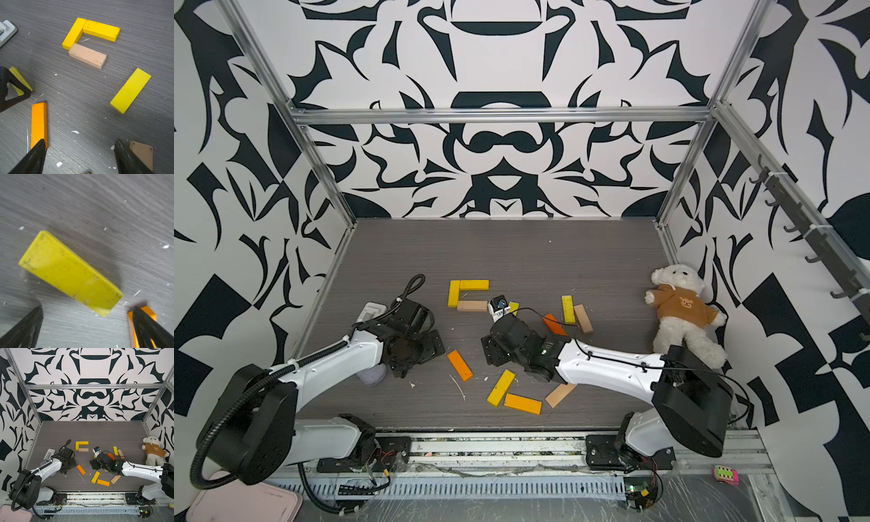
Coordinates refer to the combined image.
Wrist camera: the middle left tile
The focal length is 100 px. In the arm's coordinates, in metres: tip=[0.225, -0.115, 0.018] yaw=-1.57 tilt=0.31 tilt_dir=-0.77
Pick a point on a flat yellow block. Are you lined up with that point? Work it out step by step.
Flat yellow block: at (69, 273)
Spot straight below the gripper: (83, 307)
Gap right in the image ≈ -0.013 m
Gap up in the image ≈ 0.044 m
Image right, in the arm's axes = (cos(yaw), sin(yaw)) = (cos(-1.57), sin(-1.57)) = (0.001, -1.000)
Image up, in the arm's axes = (-sin(yaw), cos(yaw)) = (1.000, 0.001)
Move = gap right * image right + gap up * image up = -0.013 * (0.001, -1.000) + 0.044 * (1.000, 0.001) = (0.044, 0.013) m
Target = tip + move = (0.225, -0.115) + (0.044, 0.013) = (0.269, -0.102) m
Distance to move = sqrt(0.044^2 + 0.013^2) = 0.046 m
Lined up (within 0.02 m)? 0.046 >= 0.02, so no
